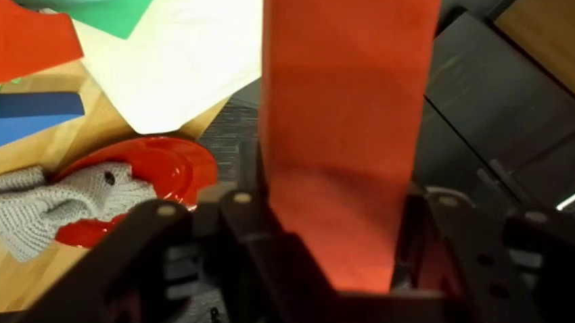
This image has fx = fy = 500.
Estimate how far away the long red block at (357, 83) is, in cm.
11.7
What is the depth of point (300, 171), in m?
0.125
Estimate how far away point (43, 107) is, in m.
0.545
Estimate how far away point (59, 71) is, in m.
0.544
